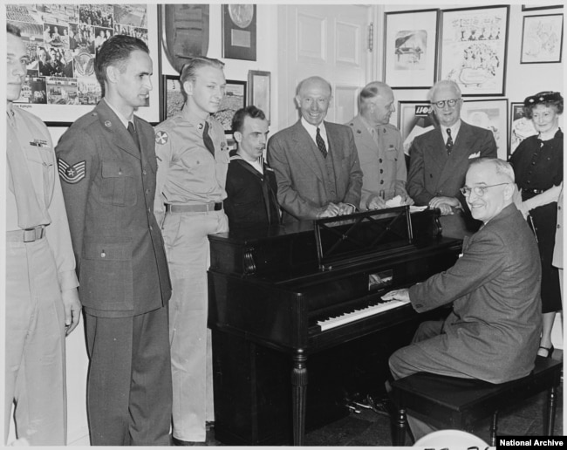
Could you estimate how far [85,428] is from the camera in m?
3.41

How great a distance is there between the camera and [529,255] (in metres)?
3.07

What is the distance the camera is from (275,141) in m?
4.12

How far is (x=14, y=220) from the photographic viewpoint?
2.48m

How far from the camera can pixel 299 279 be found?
123 inches

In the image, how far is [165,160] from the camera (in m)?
3.32

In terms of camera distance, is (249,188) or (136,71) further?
(249,188)

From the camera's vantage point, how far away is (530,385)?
123 inches

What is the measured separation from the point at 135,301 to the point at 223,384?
2.70ft

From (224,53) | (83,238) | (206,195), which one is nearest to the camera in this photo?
(83,238)

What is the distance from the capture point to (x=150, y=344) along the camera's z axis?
3197 millimetres

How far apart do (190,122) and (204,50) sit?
826 mm

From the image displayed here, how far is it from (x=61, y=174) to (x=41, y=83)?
58 cm

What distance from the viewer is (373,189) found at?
4.68 m

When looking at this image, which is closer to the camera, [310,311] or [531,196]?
[310,311]

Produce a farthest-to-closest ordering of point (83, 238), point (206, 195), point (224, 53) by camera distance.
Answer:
point (224, 53) > point (206, 195) > point (83, 238)

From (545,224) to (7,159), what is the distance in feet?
11.6

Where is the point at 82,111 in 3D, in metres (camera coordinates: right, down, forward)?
(-0.99, -0.56, 3.32)

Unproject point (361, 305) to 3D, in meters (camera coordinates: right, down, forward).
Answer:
(0.39, 0.41, 3.39)

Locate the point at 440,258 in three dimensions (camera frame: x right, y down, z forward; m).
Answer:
(0.91, 0.19, 3.88)

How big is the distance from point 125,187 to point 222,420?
1.42 m

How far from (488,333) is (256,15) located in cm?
262

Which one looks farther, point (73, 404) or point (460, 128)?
point (460, 128)
